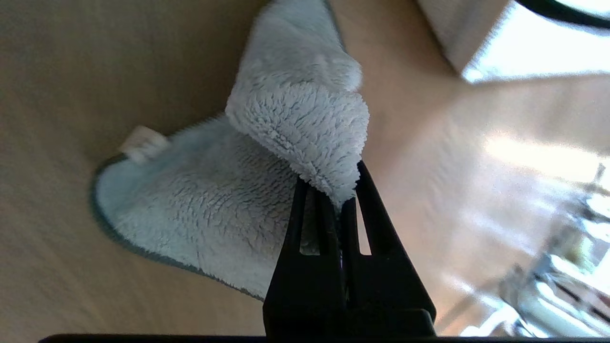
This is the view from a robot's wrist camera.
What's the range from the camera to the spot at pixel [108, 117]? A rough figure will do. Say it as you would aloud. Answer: One hundred seventy-seven millimetres
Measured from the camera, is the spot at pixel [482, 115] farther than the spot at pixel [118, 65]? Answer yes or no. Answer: Yes
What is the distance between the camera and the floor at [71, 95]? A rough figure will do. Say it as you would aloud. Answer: One hundred sixty-three millimetres
